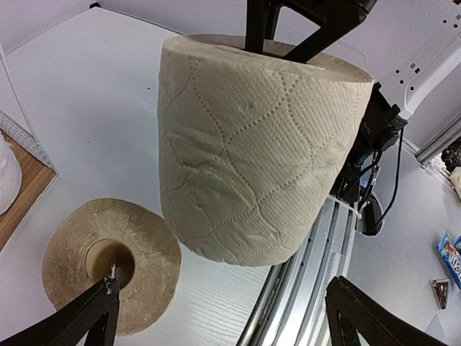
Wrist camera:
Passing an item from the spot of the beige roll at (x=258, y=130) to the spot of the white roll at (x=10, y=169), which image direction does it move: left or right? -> left
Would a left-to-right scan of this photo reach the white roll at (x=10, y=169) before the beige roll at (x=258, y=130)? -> yes
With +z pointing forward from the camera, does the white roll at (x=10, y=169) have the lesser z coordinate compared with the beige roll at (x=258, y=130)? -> no
